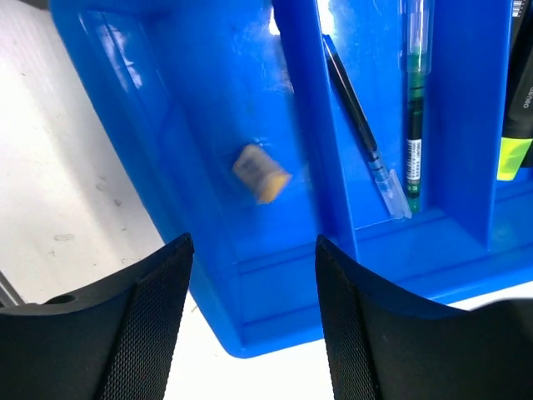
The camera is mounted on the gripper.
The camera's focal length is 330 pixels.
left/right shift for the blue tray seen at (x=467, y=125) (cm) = 12.9 right
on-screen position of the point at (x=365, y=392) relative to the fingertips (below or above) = below
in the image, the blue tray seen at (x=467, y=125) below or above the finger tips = above
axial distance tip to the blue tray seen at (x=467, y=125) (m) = 0.082
